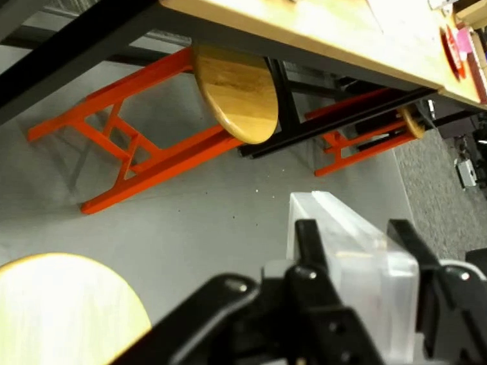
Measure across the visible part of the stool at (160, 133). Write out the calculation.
Real size ≈ 27.0 cm
Edges: (135, 72), (177, 174)
Size in the image = √((177 − 135)² + (174 − 72)²) = 110 px
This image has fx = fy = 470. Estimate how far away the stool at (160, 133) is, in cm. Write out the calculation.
Distance = focal length × real size / size in the image = 470 × 27.0 / 110 = 115.4 cm
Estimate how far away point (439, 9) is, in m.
1.947
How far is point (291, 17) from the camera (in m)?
0.772
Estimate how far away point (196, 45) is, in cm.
107.5
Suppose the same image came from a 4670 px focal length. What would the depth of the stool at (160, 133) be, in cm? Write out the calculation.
Distance = focal length × real size / size in the image = 4670 × 27.0 / 110 = 1146.3 cm
